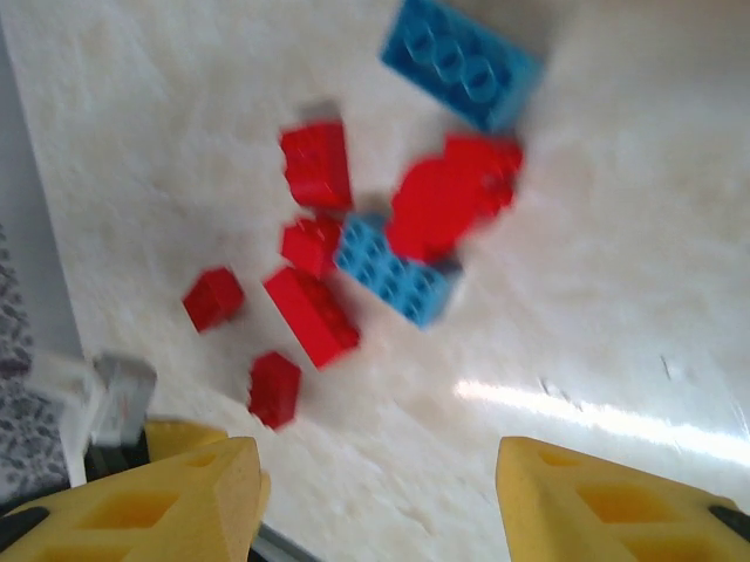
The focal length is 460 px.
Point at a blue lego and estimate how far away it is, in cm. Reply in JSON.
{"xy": [472, 69], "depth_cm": 18.1}
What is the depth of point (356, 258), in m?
0.244
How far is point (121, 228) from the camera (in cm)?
45.6
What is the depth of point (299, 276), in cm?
27.1
